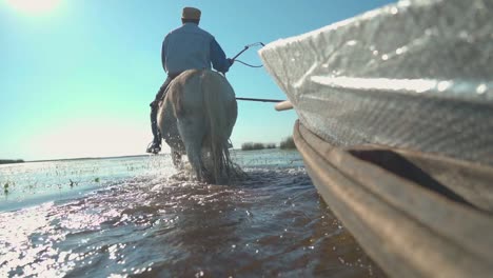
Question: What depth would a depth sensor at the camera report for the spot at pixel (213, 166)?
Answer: About 432 centimetres

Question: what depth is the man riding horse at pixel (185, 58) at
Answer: About 496 centimetres

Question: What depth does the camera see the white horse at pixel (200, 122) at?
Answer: About 430 centimetres

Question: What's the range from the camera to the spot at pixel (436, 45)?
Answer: About 164 centimetres

